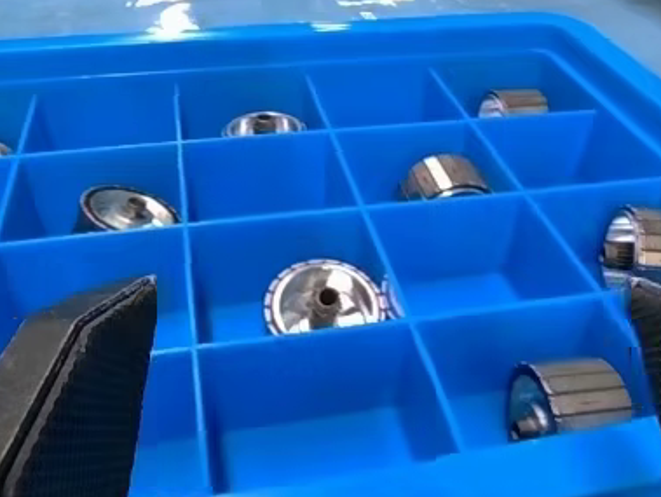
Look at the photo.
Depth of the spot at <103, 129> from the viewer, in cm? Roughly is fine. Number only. 26
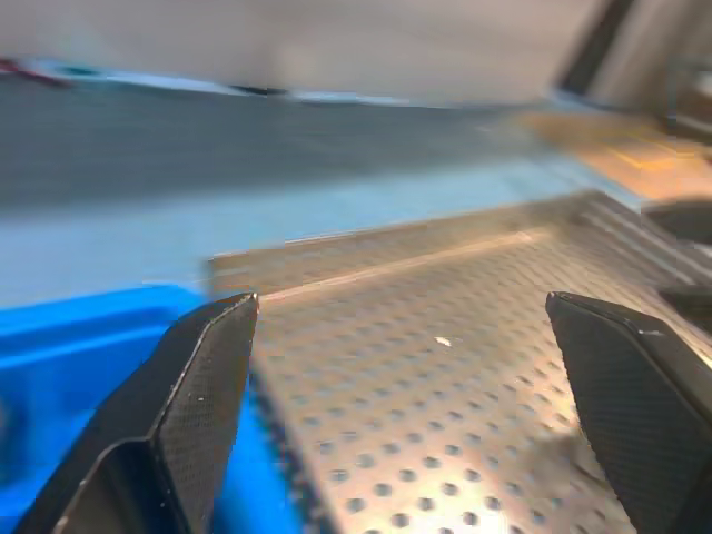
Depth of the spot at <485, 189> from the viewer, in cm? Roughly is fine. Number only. 47
